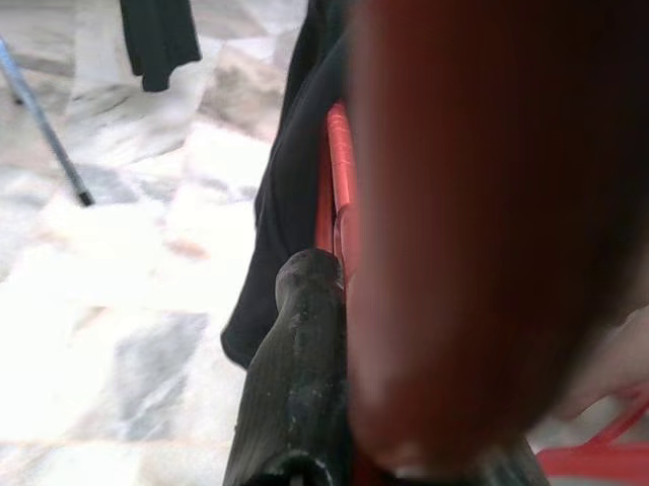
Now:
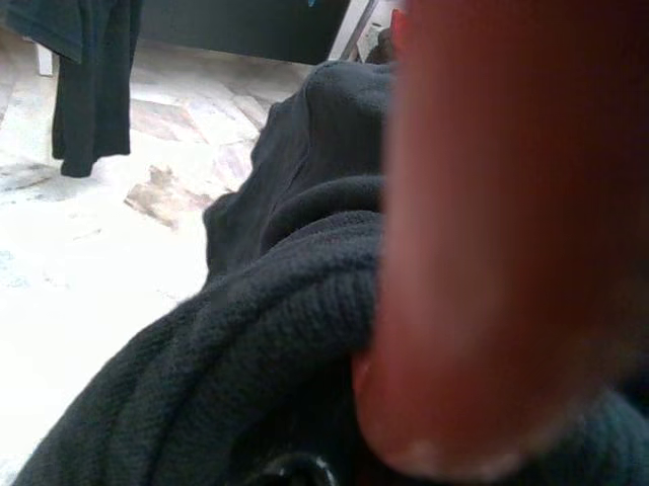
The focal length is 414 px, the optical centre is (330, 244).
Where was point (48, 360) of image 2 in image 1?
[165, 263]
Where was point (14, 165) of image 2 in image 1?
[95, 89]
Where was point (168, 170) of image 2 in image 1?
[234, 71]
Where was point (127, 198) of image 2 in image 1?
[201, 106]
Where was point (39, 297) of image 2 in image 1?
[145, 209]
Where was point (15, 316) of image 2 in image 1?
[131, 227]
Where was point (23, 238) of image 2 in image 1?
[120, 157]
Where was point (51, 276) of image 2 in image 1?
[151, 190]
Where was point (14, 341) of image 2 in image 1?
[136, 249]
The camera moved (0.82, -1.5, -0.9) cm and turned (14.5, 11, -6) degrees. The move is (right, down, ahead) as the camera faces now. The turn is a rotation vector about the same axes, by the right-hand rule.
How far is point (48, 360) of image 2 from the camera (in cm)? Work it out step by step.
Same point in image 1: (165, 263)
Lens distortion: small
Corrected for the turn = (165, 263) rotated by (-14.5, -11, 6) degrees = (47, 355)
Parallax in y = 355 − 360 = -5 px, too small to triangulate
Estimated depth ≈ 75.4 cm
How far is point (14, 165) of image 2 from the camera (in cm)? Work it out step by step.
Same point in image 1: (95, 89)
Lens distortion: small
Corrected for the turn = (95, 89) rotated by (-14.5, -11, 6) degrees = (13, 159)
Parallax in y = 159 − 165 = -6 px, too small to triangulate
Estimated depth ≈ 101.7 cm
